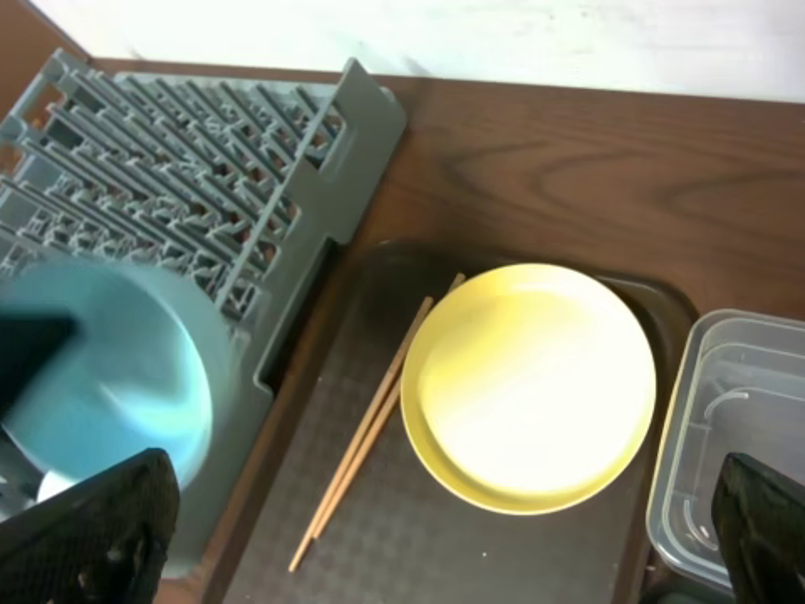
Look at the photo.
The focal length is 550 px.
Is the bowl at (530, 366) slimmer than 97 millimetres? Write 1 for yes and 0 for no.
0
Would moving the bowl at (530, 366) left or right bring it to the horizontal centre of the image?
left
